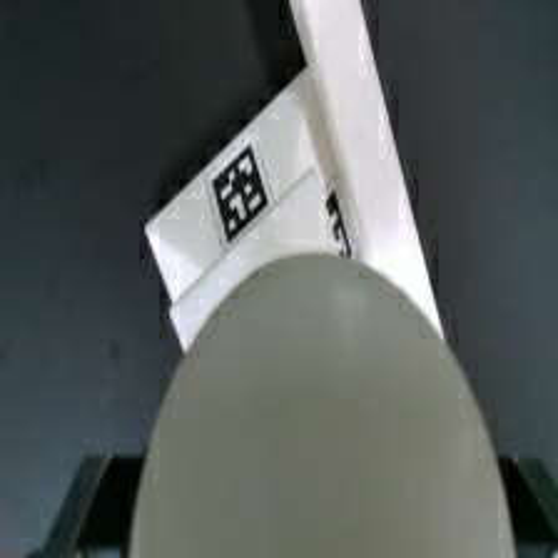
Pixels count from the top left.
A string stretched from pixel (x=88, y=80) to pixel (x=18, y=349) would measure 8.2 cm.
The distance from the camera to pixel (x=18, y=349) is 19.1 cm.
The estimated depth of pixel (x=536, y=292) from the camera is 21.0 cm.
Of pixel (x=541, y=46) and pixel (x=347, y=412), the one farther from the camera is pixel (x=541, y=46).
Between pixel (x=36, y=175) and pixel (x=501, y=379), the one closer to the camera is pixel (x=36, y=175).
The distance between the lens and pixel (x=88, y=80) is 17.8 cm.
